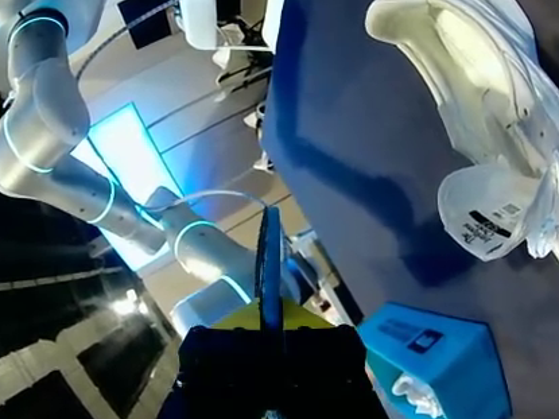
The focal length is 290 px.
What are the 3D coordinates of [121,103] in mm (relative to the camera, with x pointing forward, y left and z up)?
(2034, 1344, 888)

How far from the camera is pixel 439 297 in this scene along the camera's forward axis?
45.8 centimetres

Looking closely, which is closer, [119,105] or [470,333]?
[470,333]

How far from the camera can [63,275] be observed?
4.173 metres

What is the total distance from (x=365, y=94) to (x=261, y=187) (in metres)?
1.962

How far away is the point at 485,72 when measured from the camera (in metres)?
0.166

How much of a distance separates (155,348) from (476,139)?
6.640 m

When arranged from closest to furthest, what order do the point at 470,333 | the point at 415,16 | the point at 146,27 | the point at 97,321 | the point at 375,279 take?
the point at 415,16 < the point at 470,333 < the point at 375,279 < the point at 146,27 < the point at 97,321

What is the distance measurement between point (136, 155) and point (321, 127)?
1453 millimetres

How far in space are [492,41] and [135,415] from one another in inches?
253.81

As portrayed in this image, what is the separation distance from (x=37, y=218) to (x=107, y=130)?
449.5 centimetres

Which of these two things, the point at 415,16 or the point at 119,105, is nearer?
the point at 415,16

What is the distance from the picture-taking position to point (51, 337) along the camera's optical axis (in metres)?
3.203

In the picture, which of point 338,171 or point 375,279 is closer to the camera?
point 338,171

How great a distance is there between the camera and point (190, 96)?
7.106 feet

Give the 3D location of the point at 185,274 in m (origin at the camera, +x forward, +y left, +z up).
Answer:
(2.214, 0.770, -0.540)

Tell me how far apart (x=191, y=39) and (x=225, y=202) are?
136.1cm

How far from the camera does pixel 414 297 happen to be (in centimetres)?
55.8

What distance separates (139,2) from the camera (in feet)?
5.370

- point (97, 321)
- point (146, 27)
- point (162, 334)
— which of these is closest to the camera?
point (146, 27)

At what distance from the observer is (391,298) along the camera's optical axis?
2.230 ft

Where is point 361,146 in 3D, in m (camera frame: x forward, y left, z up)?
(0.461, -0.140, 0.106)

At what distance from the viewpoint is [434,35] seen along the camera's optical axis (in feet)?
0.586
